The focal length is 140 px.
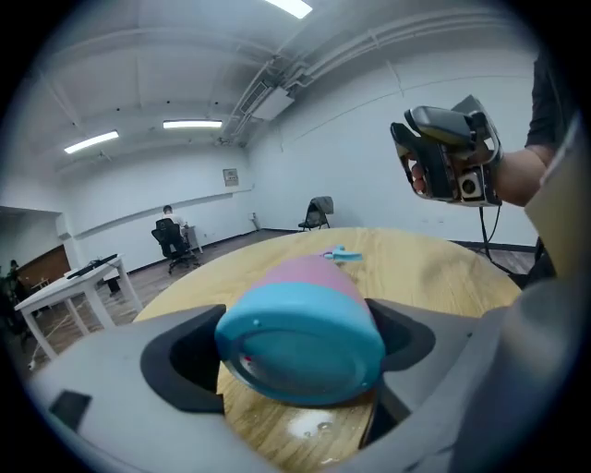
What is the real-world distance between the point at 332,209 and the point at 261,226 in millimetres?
3389

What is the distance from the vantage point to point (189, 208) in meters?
3.589

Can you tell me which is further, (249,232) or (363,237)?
(249,232)

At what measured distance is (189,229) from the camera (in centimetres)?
355.1

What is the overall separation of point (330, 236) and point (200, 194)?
4.651 m

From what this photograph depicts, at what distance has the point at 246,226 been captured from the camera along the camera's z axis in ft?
16.131

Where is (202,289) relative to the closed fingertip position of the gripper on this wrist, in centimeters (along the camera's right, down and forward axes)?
(-20.4, 6.5, 14.4)

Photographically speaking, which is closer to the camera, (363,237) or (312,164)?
(363,237)

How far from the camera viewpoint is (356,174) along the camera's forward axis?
2.210m

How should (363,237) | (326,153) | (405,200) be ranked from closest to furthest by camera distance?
(363,237)
(405,200)
(326,153)

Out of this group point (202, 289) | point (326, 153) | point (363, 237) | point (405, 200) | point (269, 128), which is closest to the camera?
point (202, 289)

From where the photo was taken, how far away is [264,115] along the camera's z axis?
2843 mm

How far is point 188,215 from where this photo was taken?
3.595 metres

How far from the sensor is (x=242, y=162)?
4.564m

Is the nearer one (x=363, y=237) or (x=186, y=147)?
(x=363, y=237)

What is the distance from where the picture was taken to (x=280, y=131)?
126.30 inches

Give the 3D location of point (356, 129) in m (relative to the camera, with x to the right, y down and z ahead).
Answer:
(1.054, -1.781, 1.933)

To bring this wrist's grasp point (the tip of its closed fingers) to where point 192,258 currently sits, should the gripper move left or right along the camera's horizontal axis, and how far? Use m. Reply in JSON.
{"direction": "left", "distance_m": 2.556}

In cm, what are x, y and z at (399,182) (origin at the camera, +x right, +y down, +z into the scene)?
(158.1, -78.6, 175.4)

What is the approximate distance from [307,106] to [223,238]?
14.542 ft

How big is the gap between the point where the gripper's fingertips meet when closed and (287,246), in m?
0.330

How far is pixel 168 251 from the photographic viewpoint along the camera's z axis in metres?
2.255

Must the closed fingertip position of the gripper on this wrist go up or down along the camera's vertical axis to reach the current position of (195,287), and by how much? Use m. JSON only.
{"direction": "down", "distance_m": 0.067}

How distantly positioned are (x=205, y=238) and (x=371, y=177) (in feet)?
15.311

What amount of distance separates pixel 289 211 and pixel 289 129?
210.9 cm

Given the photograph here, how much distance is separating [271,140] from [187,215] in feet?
10.892

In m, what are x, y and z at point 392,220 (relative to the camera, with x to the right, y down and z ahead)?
(1.590, -0.227, 1.989)
